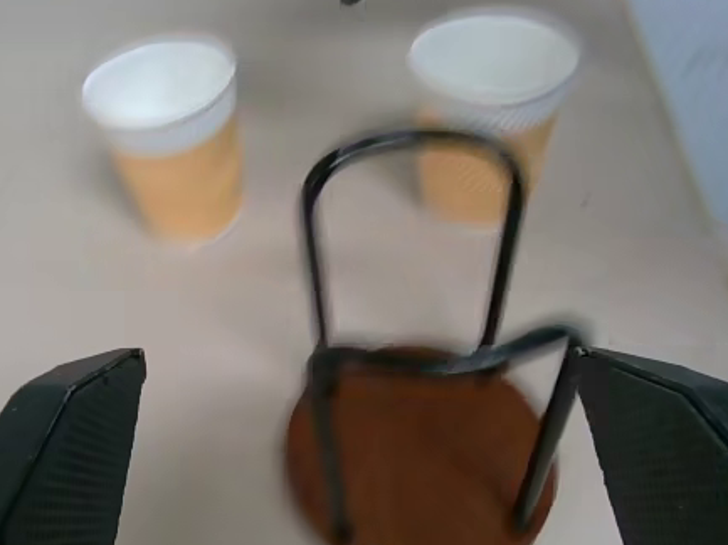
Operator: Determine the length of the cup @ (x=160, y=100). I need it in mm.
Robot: It comes to about 97 millimeters.
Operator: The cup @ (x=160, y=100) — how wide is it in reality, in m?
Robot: 0.062 meters
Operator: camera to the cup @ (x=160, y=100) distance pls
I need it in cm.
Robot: Approximately 32.3 centimeters.
